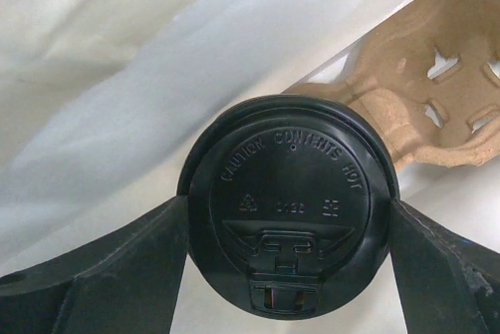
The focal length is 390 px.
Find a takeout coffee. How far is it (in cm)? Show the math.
Pixel: (289, 202)
Edge pixels: (179, 190), (388, 224)
Size in pixels = sqrt((388 - 179)**2 + (224 - 190)**2) = 212 px
Physical size ~ 7.8 cm
Distance = focal length * physical size / size in pixels = 390 * 7.8 / 212 = 14.3 cm
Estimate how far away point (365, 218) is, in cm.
14.1
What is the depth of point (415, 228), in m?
0.117
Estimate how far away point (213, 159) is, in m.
0.142
